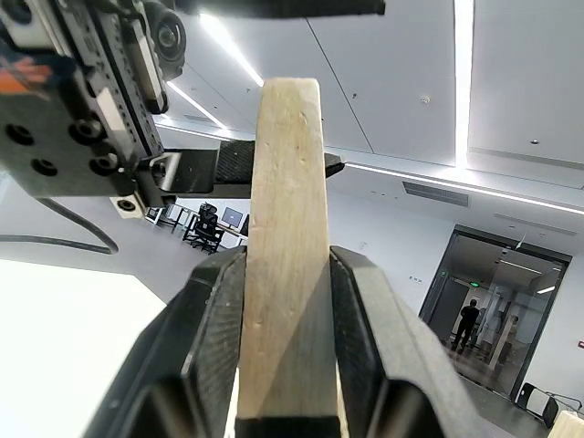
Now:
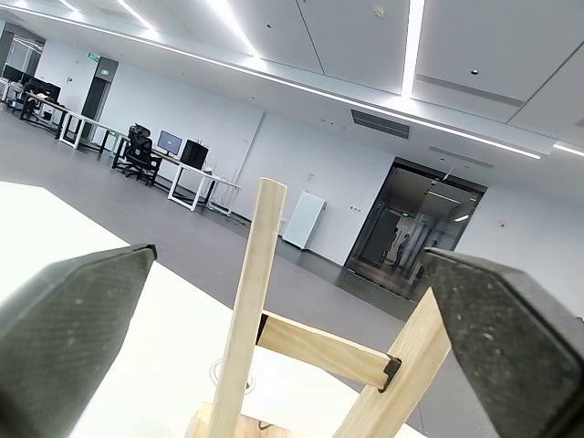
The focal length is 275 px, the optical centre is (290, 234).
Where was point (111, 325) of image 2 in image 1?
on the gripper
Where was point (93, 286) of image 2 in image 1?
on the gripper
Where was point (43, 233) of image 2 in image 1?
[130, 326]
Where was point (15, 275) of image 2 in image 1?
[106, 378]
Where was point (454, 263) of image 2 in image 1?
on the gripper
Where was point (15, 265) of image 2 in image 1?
[107, 366]
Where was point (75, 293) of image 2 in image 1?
on the gripper
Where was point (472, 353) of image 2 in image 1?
on the gripper
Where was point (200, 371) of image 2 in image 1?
out of view
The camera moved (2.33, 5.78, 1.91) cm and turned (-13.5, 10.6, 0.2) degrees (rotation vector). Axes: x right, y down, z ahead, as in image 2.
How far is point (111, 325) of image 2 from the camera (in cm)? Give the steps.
Same point in image 1: it moves with the camera, so can't triangulate
Estimated depth ≈ 7.0 cm
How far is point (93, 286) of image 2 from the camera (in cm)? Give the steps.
Same point in image 1: it moves with the camera, so can't triangulate
Estimated depth ≈ 6.3 cm
